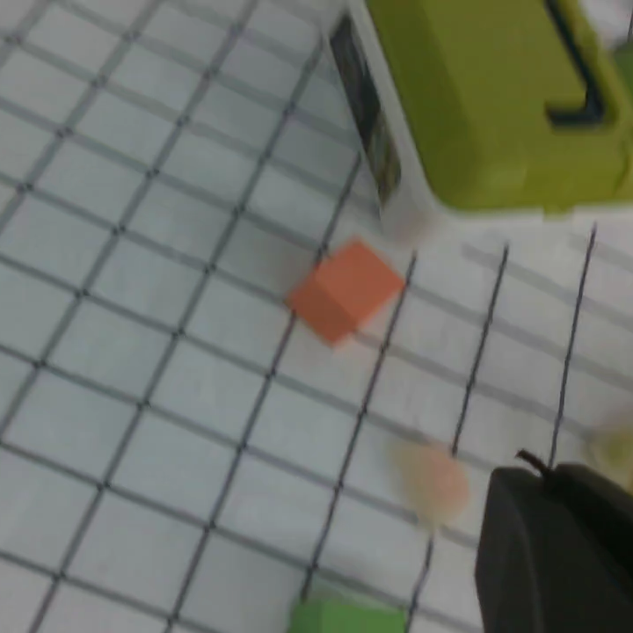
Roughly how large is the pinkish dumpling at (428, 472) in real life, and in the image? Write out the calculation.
True span ≈ 4.1 cm
Opposite edges: (407, 439), (457, 517)
Span in the image = √((457 - 407)² + (517 - 439)²) = 93 px
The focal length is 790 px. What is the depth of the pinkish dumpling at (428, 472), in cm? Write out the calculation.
Distance = focal length × true span / span in the image = 790 × 4.1 / 93 = 34.8 cm
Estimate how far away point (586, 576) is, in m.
0.089
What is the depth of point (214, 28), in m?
0.451
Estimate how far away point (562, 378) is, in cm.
41.4
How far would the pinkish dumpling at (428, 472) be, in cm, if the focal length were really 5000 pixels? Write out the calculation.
Distance = focal length × true span / span in the image = 5000 × 4.1 / 93 = 220.4 cm
